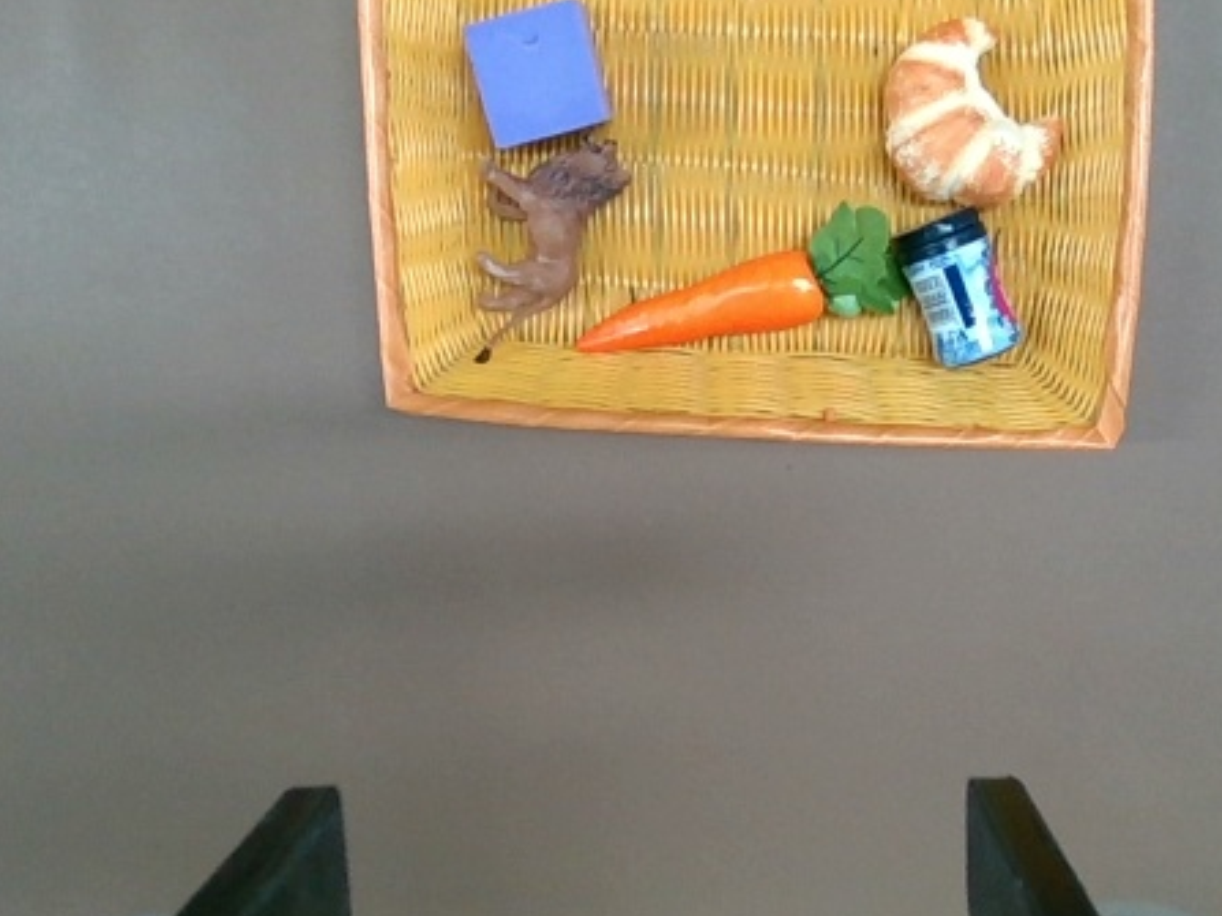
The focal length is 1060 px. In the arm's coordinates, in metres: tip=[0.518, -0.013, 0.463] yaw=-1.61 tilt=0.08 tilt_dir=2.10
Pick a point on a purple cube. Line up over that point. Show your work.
Purple cube: at (534, 58)
Where the gripper would land: (756, 399)
Error right in the image ≈ -0.110 m
Error up in the image ≈ 0.177 m
Image right, in the arm's axes = (cos(yaw), sin(yaw)) = (cos(-1.61), sin(-1.61)) = (-0.039, -0.999)
Image up, in the arm's axes = (-sin(yaw), cos(yaw)) = (0.999, -0.039)
Move = error right × image right + error up × image up = -0.110 × (-0.039, -0.999) + 0.177 × (0.999, -0.039) = (0.181, 0.103) m
Goal = tip + move = (0.518, -0.013) + (0.181, 0.103) = (0.699, 0.090) m
Length of the move = √(0.181² + 0.103²) = 0.208 m
Lined up before moving (within 0.02 m)? 0.208 ≥ 0.02, so no
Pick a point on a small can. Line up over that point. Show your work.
Small can: at (947, 258)
Where the gripper would land: (756, 399)
Error right in the image ≈ 0.100 m
Error up in the image ≈ 0.075 m
Image right, in the arm's axes = (cos(yaw), sin(yaw)) = (cos(-1.61), sin(-1.61)) = (-0.039, -0.999)
Image up, in the arm's axes = (-sin(yaw), cos(yaw)) = (0.999, -0.039)
Move = error right × image right + error up × image up = 0.100 × (-0.039, -0.999) + 0.075 × (0.999, -0.039) = (0.071, -0.103) m
Goal = tip + move = (0.518, -0.013) + (0.071, -0.103) = (0.589, -0.116) m
Length of the move = √(0.071² + (-0.103)²) = 0.125 m
Lined up before moving (within 0.02 m)? 0.125 ≥ 0.02, so no
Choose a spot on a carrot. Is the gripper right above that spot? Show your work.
Carrot: at (783, 291)
Where the gripper would land: (756, 399)
Error right in the image ≈ 0.014 m
Error up in the image ≈ 0.059 m
Image right, in the arm's axes = (cos(yaw), sin(yaw)) = (cos(-1.61), sin(-1.61)) = (-0.039, -0.999)
Image up, in the arm's axes = (-sin(yaw), cos(yaw)) = (0.999, -0.039)
Move = error right × image right + error up × image up = 0.014 × (-0.039, -0.999) + 0.059 × (0.999, -0.039) = (0.058, -0.016) m
Goal = tip + move = (0.518, -0.013) + (0.058, -0.016) = (0.576, -0.029) m
Length of the move = √(0.058² + (-0.016)²) = 0.060 m
Lined up (within 0.02 m)? 0.060 ≥ 0.02, so no
